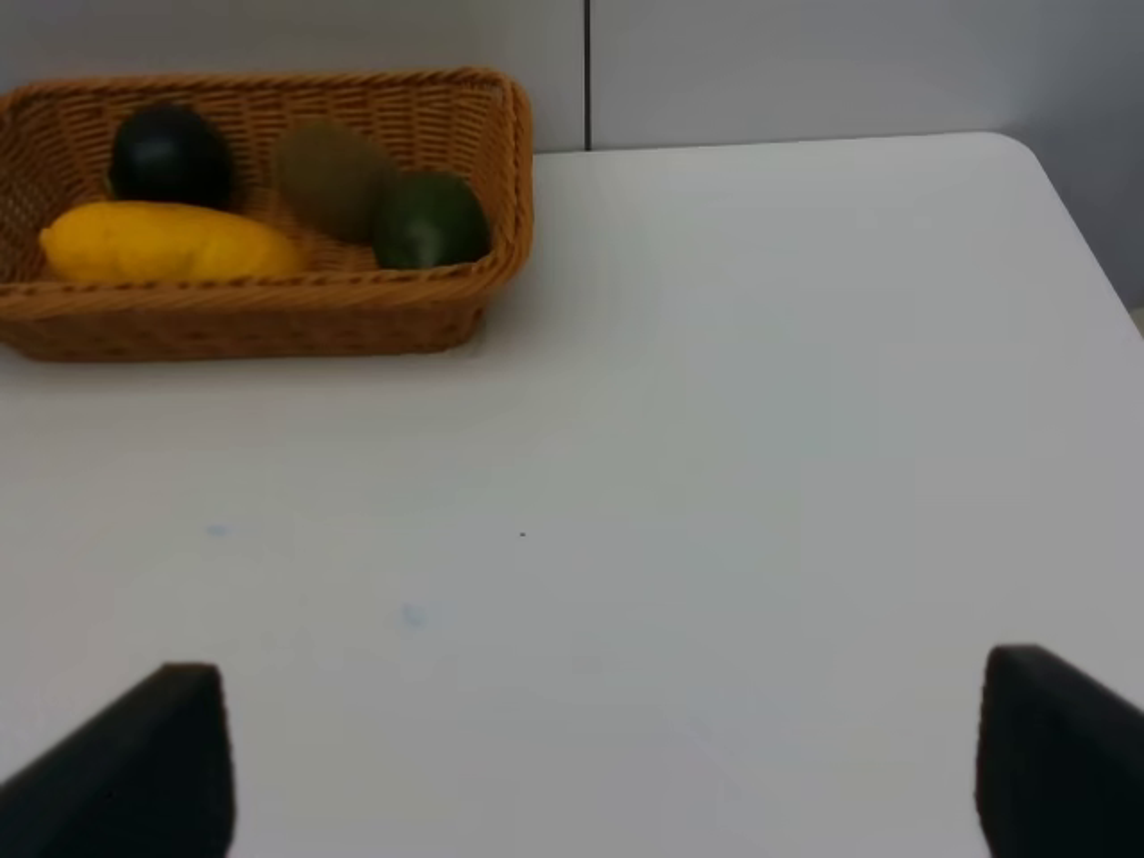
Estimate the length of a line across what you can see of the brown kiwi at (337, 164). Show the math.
Physical size ~ 5.2 cm
Endpoints: (308, 222), (353, 133)
Apparent size = sqrt((353 - 308)**2 + (222 - 133)**2) = 100 px
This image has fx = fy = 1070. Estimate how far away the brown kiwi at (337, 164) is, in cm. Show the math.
Distance from the camera = focal length * physical size / apparent size = 1070 * 5.2 / 100 = 55.6 cm
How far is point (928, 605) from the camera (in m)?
0.41
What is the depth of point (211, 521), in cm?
44.9
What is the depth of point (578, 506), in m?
0.45
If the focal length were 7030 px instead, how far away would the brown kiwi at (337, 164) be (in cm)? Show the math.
Distance from the camera = focal length * physical size / apparent size = 7030 * 5.2 / 100 = 365.6 cm
